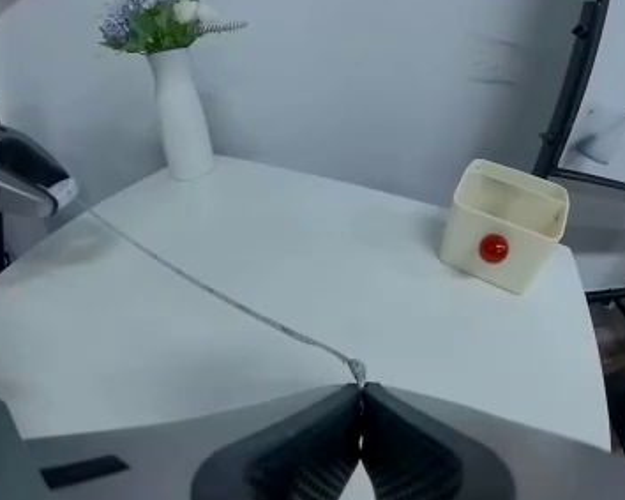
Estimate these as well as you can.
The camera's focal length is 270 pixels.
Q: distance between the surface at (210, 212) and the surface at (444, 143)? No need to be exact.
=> 63 cm.
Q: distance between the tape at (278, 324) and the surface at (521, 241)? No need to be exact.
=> 25 cm.
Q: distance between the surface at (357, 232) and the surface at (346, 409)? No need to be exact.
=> 28 cm.
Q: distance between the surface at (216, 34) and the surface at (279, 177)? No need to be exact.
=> 43 cm.
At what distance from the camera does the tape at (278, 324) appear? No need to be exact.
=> 25 cm.
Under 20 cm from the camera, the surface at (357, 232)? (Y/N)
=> N.
